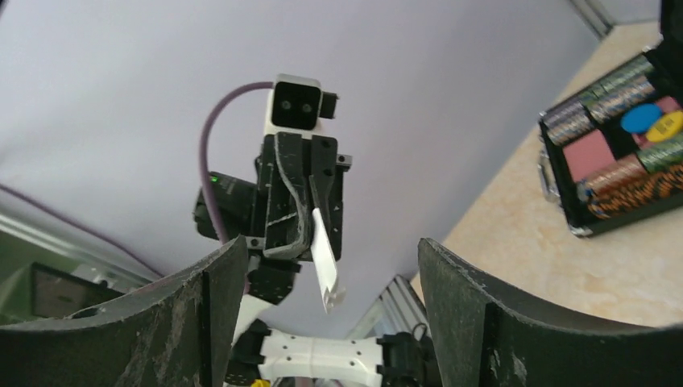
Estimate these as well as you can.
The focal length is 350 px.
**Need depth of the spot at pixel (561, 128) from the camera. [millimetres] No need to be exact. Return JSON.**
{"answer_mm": 634}

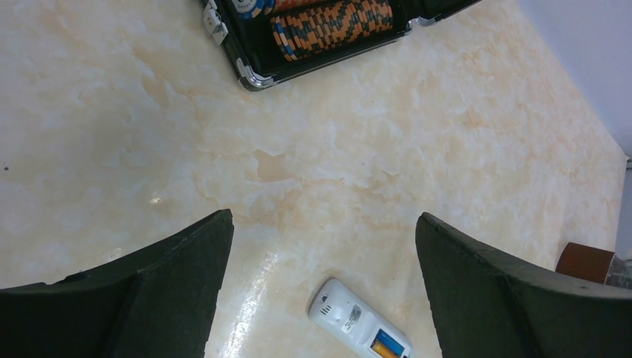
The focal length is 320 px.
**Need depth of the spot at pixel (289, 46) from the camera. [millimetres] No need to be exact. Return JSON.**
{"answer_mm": 274}

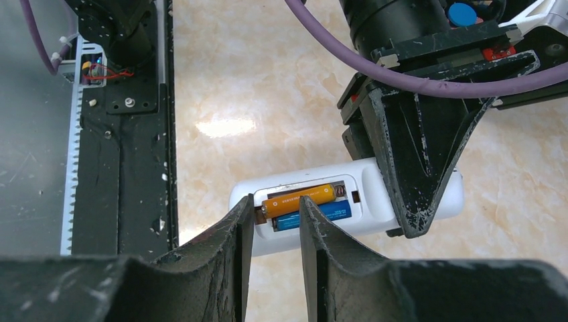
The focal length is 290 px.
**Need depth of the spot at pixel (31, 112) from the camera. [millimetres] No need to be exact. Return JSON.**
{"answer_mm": 395}

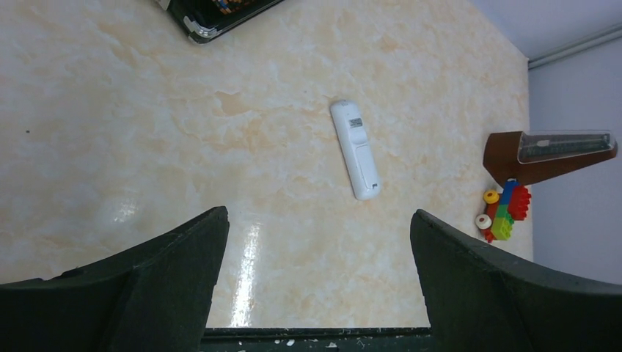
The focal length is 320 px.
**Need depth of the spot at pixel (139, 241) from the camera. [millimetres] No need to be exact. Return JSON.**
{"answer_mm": 297}

